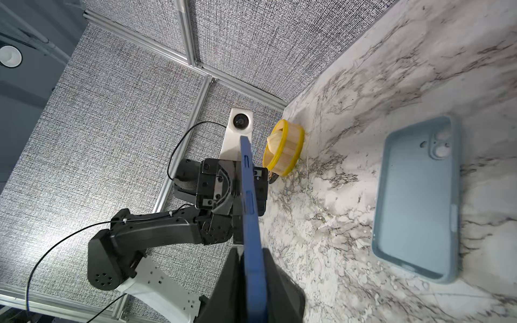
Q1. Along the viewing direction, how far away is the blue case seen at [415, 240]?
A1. Approx. 18.0 cm.

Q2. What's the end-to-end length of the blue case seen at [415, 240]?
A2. Approx. 15.3 cm.

